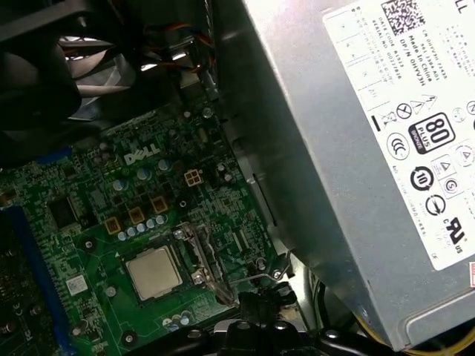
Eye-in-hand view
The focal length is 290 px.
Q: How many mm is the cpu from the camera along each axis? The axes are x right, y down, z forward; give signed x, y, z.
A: -61, 65, 210
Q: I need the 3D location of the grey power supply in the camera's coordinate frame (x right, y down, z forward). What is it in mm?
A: 33, -9, 81
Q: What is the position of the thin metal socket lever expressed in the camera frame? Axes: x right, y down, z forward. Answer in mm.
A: 14, 72, 219
